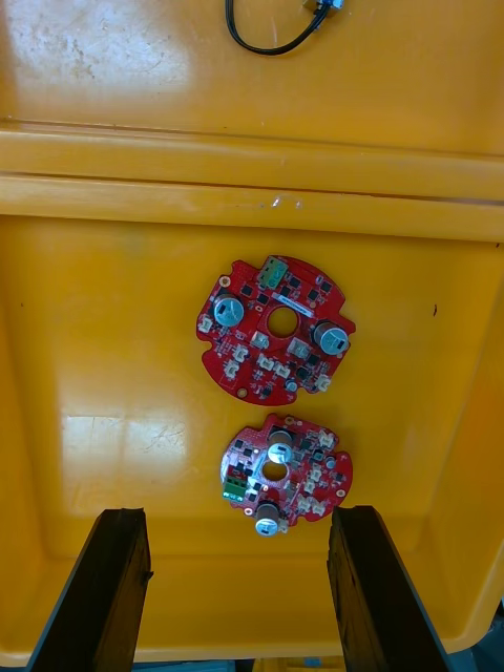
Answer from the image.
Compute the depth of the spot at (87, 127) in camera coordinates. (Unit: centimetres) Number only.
20.6
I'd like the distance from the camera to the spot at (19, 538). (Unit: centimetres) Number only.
28.1
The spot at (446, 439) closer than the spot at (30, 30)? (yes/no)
No
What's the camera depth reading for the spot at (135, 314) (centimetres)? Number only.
24.6
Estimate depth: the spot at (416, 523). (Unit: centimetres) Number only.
32.7
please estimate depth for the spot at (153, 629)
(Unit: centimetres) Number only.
28.4
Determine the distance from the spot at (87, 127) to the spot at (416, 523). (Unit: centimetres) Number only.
35.9
